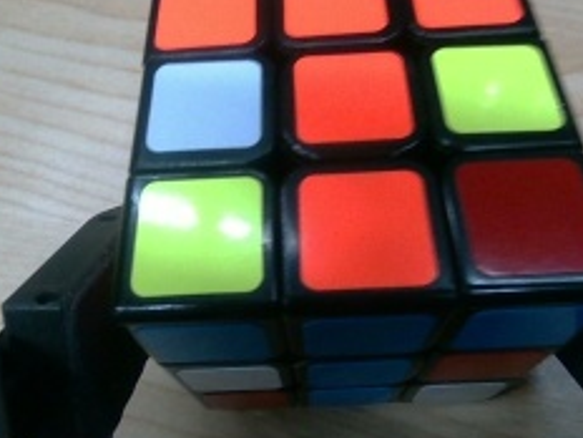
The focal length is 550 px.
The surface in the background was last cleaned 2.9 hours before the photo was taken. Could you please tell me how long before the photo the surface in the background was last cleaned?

It was last cleaned 2.9 hours before the photo was taken.

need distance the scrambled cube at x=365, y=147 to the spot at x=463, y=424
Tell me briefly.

It comes to 7.0 cm.

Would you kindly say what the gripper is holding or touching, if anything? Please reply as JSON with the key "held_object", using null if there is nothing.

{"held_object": "scrambled puzzle cube"}

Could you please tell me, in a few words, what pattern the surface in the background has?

Light wood grain

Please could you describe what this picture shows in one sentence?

A scrambled black-framed puzzle cube with colourful stickers is seen from above between dark gripper parts, over a light wood-grain surface.

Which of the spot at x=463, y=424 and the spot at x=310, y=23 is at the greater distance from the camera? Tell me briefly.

The spot at x=463, y=424 sits farther back.

